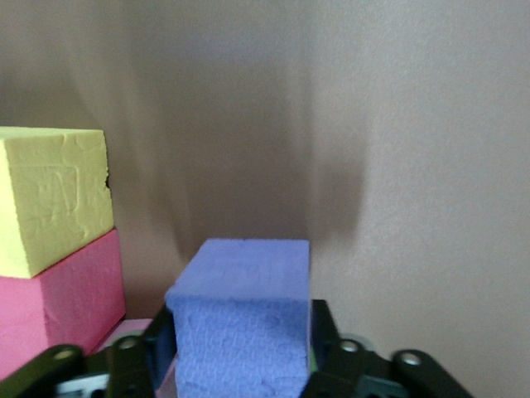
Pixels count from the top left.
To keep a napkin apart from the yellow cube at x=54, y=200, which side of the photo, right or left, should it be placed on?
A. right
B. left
A. right
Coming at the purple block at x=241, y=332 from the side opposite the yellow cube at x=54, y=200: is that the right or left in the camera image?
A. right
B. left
A. right
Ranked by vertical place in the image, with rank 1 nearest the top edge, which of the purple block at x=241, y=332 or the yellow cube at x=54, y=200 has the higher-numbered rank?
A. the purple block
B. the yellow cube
A. the purple block
